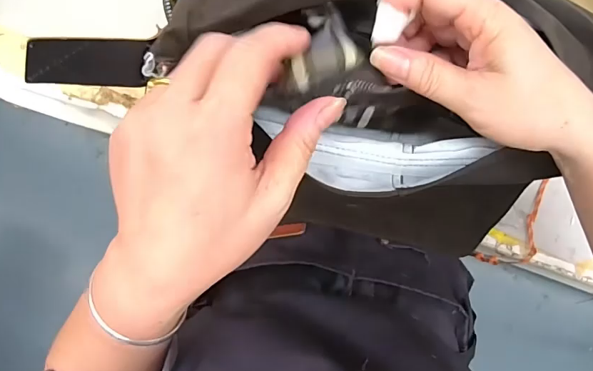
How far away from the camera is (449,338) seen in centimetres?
37.7

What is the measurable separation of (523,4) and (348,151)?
0.13m

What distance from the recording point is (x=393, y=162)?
257 mm

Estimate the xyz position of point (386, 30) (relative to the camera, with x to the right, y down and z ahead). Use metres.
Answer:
(0.045, -0.077, 0.208)

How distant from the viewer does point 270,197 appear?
7.60 inches

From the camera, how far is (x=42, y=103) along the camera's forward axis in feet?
1.23

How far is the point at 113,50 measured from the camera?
178mm

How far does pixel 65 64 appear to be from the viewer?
0.550 feet

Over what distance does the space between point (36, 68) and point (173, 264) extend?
0.11 metres

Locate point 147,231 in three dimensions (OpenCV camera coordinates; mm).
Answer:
(-63, 19, 179)

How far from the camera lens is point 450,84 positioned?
19.7 centimetres

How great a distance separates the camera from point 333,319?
30.7 cm

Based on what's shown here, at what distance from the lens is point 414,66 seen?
0.20 metres

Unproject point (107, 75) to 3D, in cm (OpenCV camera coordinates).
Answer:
(-8.5, -5.0, 18.2)
